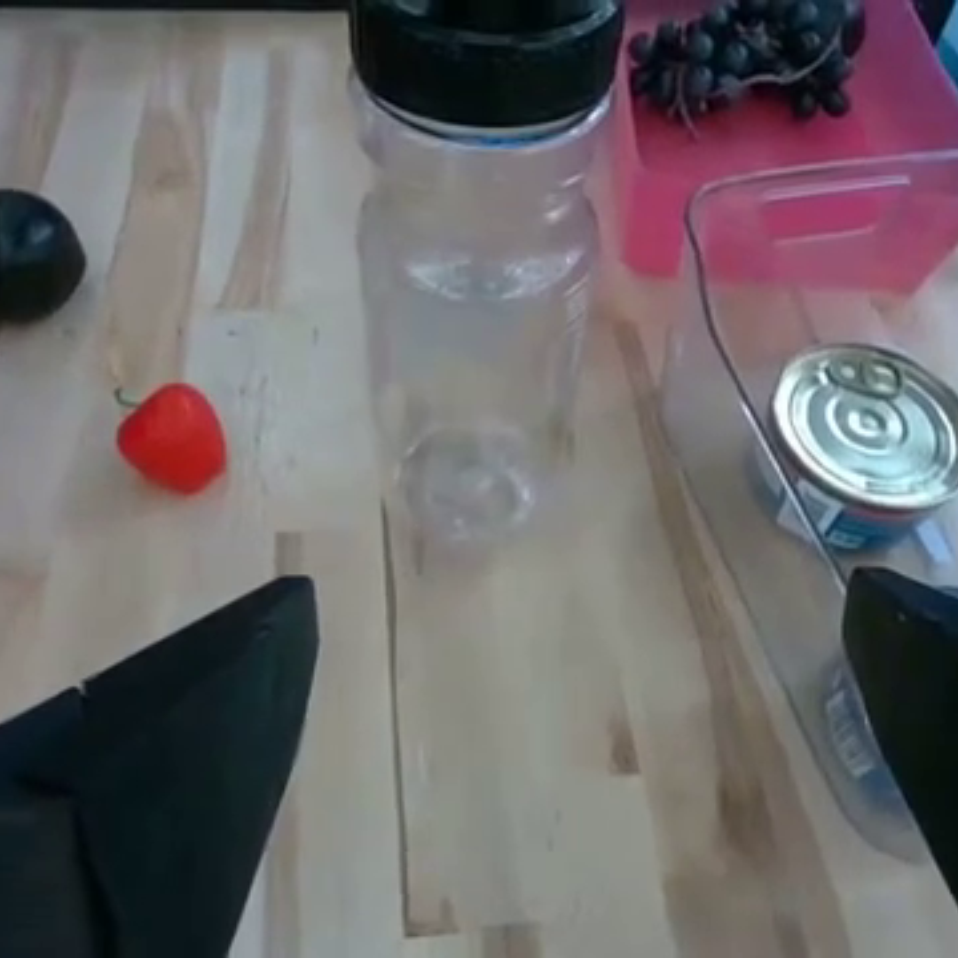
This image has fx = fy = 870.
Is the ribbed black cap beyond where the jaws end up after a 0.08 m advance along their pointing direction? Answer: Yes
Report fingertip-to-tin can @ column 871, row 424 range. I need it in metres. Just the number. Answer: 0.286
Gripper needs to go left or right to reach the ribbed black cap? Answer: left
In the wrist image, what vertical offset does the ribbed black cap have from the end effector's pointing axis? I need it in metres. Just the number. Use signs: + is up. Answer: 0.073
